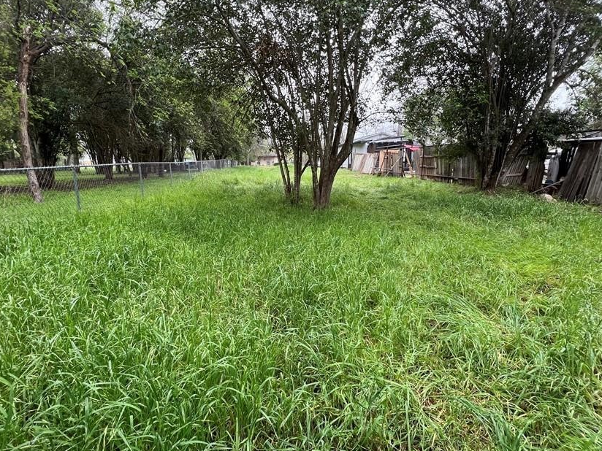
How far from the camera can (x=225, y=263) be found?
10.2 feet

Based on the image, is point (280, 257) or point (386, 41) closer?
point (280, 257)

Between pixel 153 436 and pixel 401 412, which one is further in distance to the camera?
pixel 401 412

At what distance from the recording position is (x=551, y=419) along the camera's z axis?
1.44 m

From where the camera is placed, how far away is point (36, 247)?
299cm

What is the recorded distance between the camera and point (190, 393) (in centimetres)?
141

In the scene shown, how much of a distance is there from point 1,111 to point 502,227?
12984 mm

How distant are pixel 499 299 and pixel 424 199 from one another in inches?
232

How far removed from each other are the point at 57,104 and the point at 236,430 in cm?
1306

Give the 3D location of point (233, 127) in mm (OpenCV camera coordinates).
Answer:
(-4258, -6109, 17686)

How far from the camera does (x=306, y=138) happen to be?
6.09 meters

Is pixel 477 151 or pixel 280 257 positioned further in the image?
pixel 477 151

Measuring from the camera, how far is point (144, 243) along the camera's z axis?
335 centimetres

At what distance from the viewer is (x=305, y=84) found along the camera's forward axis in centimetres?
586

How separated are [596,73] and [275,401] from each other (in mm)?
12620

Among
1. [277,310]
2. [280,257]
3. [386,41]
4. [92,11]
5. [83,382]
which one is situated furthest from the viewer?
[92,11]

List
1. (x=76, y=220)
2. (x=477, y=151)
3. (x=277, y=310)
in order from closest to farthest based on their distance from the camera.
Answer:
(x=277, y=310) < (x=76, y=220) < (x=477, y=151)

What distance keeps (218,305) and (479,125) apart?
9892mm

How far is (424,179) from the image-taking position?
46.6 ft

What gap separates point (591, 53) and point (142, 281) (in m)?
10.6

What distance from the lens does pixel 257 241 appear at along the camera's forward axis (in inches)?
149

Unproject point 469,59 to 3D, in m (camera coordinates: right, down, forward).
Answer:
(5.00, -4.96, 8.79)

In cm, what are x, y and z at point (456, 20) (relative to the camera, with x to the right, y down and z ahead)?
(418, -558, 797)
